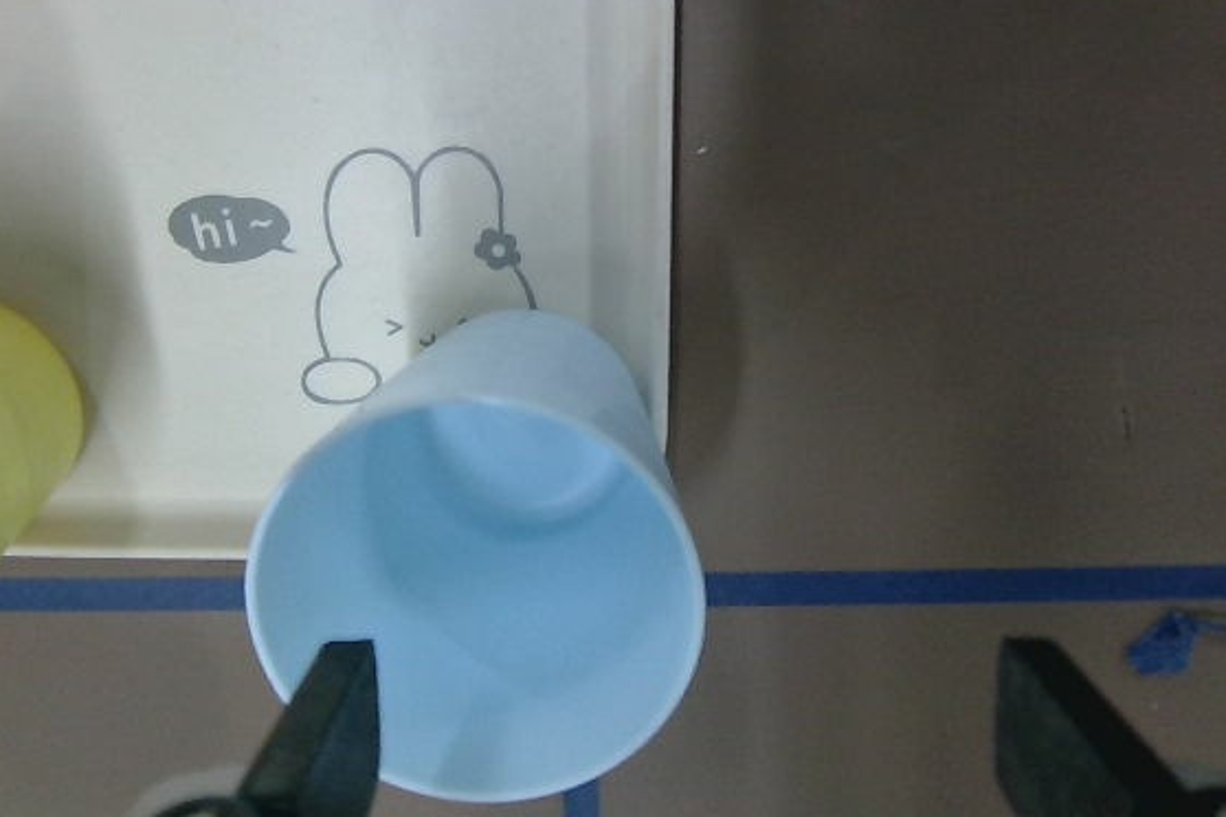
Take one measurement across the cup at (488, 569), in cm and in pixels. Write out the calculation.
Actual size ≈ 7.5 cm
Edge pixels: (350, 417), (645, 742)
Size in pixels = √((645 - 350)² + (742 - 417)²) = 439 px
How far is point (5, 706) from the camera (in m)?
0.279
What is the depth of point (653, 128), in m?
0.230
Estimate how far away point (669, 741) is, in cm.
27.8
